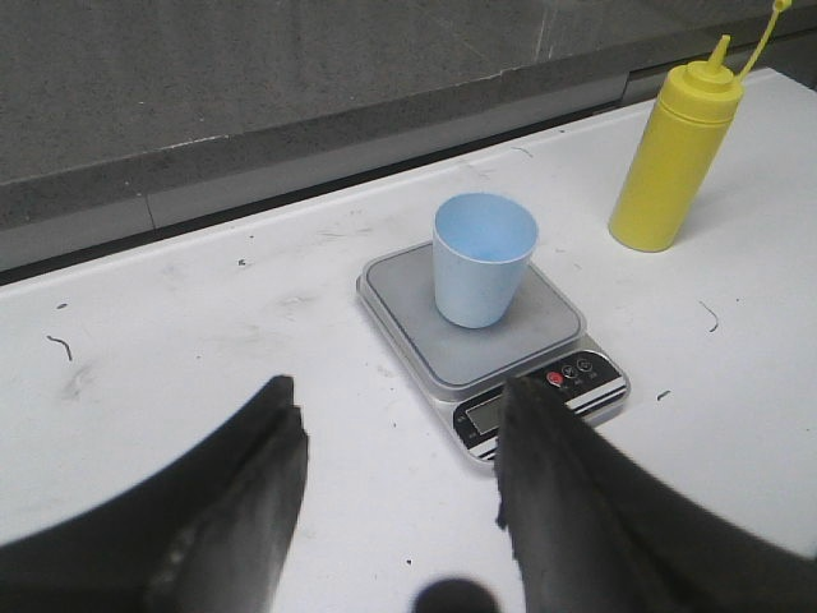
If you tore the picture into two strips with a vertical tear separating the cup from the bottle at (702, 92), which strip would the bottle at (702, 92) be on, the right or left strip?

right

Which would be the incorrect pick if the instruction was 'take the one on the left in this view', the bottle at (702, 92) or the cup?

the bottle

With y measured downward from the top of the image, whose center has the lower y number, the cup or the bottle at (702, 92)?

the bottle

